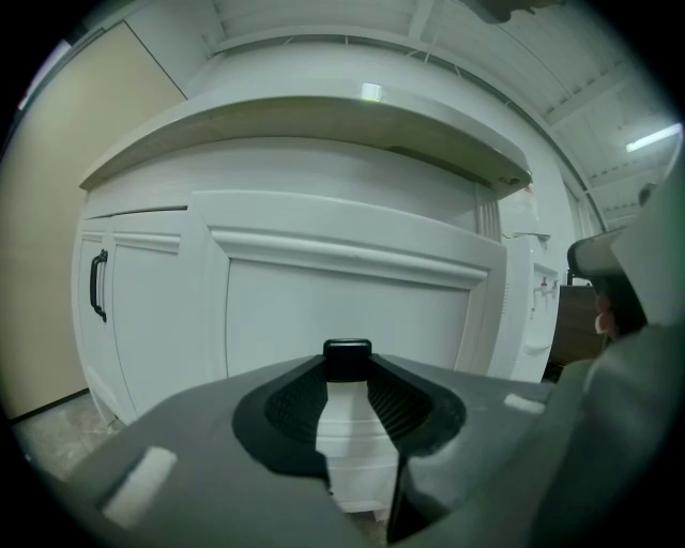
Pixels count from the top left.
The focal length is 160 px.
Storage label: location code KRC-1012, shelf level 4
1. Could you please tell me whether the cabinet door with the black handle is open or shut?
The cabinet door is shut.
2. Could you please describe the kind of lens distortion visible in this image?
Strong fisheye curvature with dark corners
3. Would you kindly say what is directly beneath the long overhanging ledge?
A white panelled cabinet front
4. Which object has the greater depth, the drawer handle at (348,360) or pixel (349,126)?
Pixel (349,126)
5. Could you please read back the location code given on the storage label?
KRC-1012
